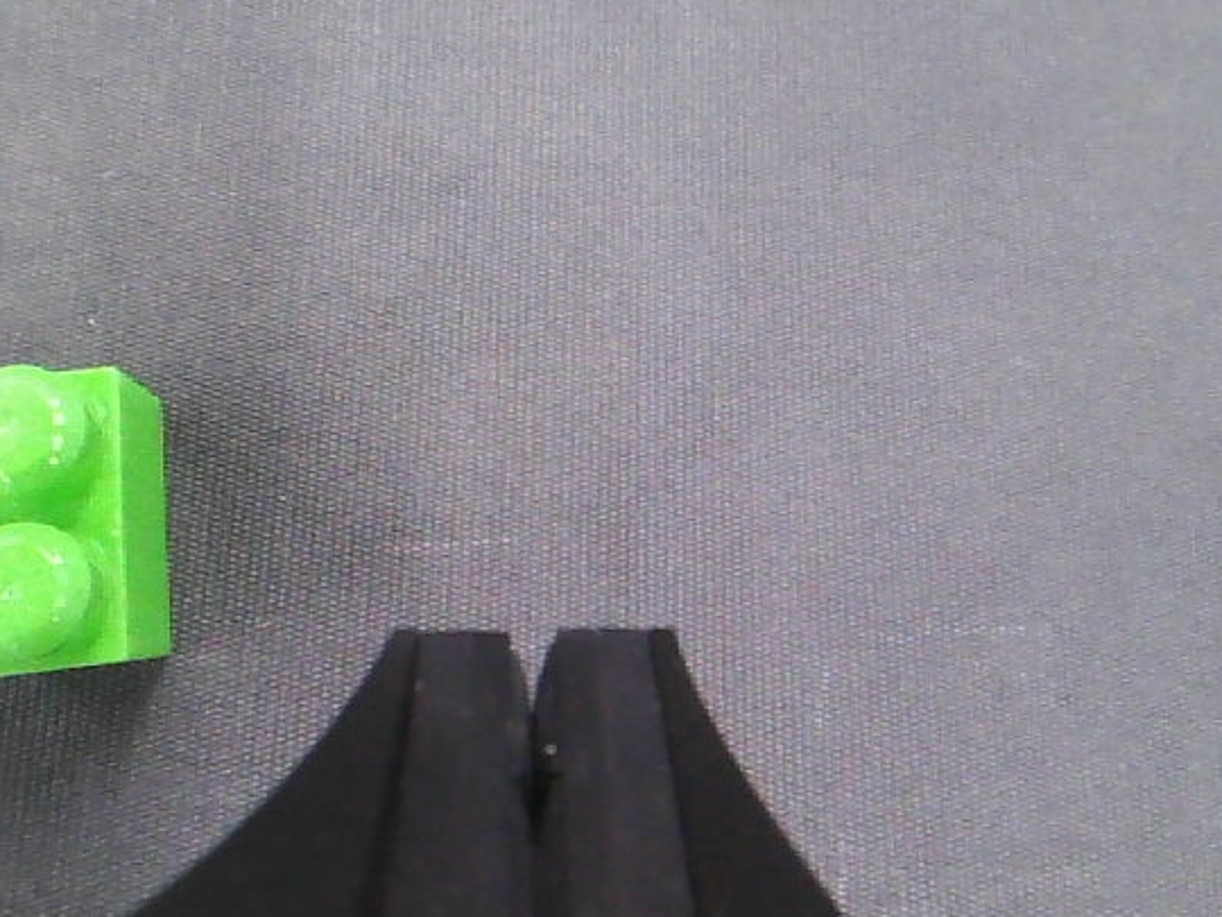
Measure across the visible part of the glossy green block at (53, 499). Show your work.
Real size ≈ 5.8 cm
Opposite edges: (48, 373), (60, 669)
Apparent size = √((60 − 48)² + (669 − 373)²) = 296 px
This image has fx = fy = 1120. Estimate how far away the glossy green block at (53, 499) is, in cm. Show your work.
Distance = focal length × real size / apparent size = 1120 × 5.8 / 296 = 21.9 cm
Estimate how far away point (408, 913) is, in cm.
7.3
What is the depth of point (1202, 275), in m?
0.310
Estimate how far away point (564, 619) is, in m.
0.273
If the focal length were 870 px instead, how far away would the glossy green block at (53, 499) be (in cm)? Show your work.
Distance = focal length × real size / apparent size = 870 × 5.8 / 296 = 17.0 cm
